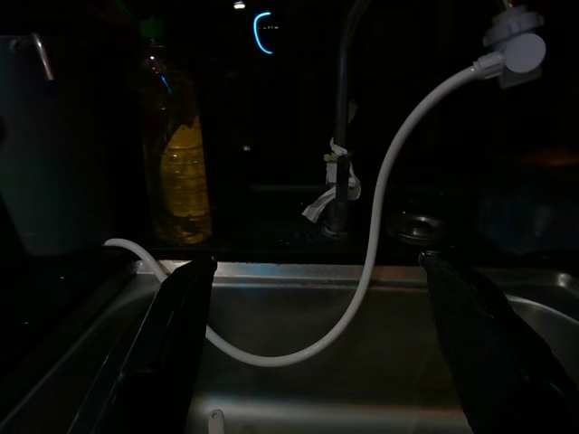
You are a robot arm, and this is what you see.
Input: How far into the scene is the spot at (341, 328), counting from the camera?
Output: 42.7cm
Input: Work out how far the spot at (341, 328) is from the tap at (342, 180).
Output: 17.2cm
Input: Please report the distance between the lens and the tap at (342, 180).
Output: 40.6cm
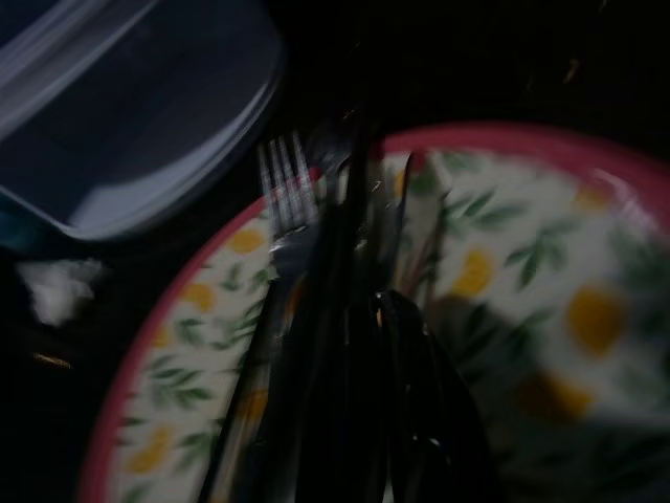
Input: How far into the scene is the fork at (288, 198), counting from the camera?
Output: 17.1cm
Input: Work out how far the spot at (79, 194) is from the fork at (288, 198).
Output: 23.9cm
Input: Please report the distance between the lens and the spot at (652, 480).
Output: 9.1cm
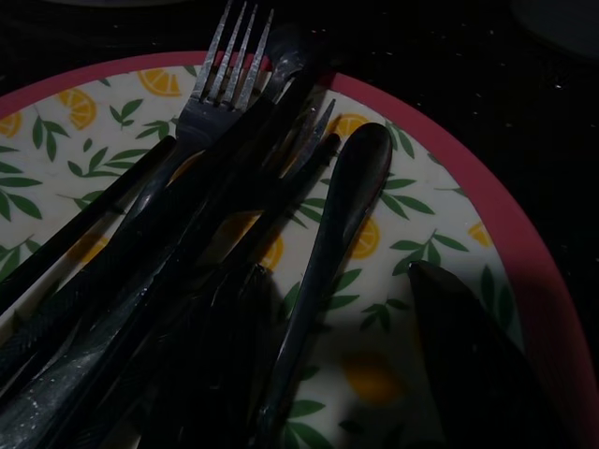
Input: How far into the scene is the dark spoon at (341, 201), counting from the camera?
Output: 11.2cm
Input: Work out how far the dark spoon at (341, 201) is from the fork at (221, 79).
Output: 7.2cm
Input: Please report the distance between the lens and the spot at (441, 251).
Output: 11.4cm
